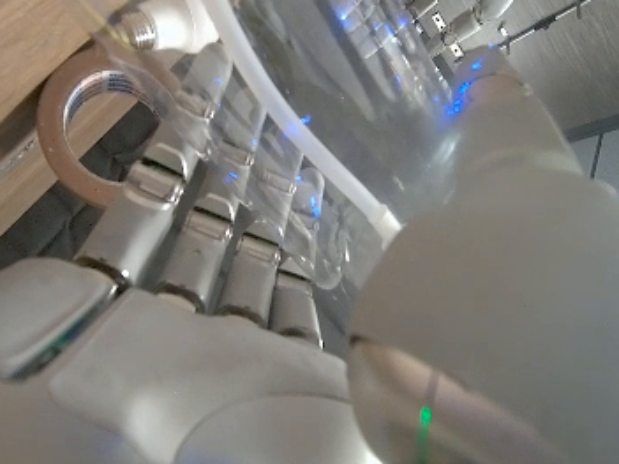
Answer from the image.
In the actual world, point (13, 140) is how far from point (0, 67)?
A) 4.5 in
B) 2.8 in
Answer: A) 4.5 in
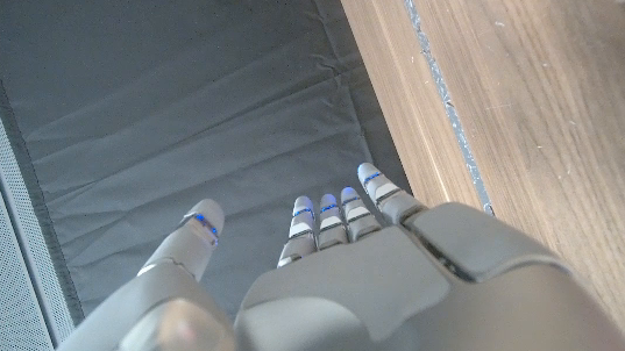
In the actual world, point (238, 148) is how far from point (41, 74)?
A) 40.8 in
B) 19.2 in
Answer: B) 19.2 in
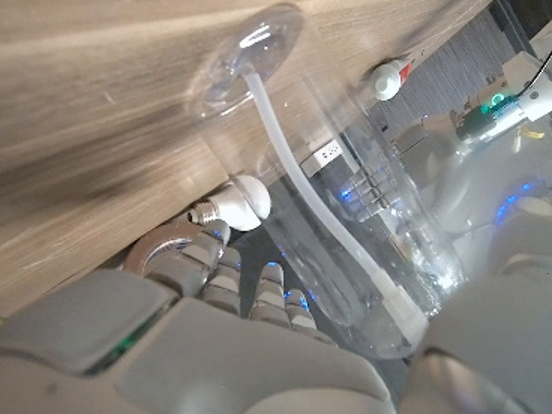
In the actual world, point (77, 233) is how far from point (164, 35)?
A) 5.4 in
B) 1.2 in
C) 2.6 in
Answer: A) 5.4 in
